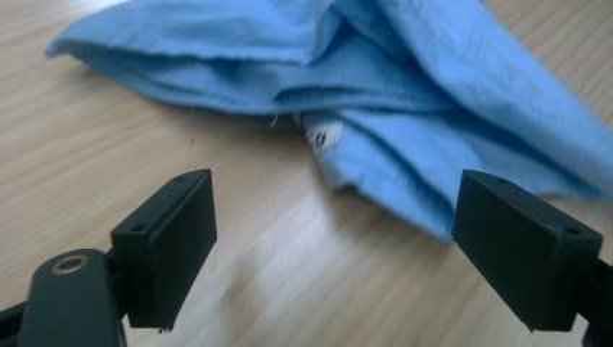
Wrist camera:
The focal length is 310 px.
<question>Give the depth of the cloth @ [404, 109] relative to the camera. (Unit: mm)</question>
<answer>around 141 millimeters</answer>
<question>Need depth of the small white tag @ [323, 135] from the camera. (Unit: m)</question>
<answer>around 0.145 meters</answer>
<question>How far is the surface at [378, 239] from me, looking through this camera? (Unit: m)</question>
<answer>around 0.133 meters</answer>
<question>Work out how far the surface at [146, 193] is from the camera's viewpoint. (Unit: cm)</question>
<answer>around 14.3 centimeters</answer>
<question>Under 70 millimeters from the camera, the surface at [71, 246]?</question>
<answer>no</answer>
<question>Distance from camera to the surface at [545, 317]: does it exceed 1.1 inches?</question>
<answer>yes</answer>
